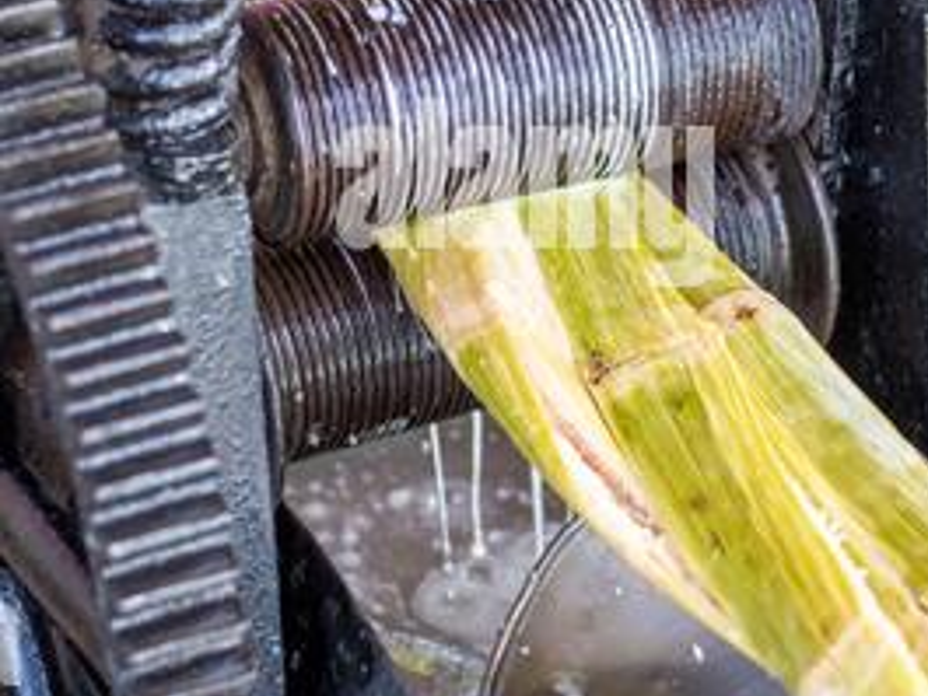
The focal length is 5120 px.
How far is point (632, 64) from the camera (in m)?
1.64
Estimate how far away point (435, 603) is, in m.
1.84
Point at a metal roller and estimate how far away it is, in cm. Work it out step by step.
Pixel: (523, 71)
Edges: (243, 134), (810, 8)
Apparent span = √((810 - 243)² + (134 - 8)²) = 581 px
Actual span ≈ 18.5 cm
Depth = focal length · actual span / apparent span = 5120 · 18.5 / 581 = 163.0 cm
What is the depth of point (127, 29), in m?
1.50
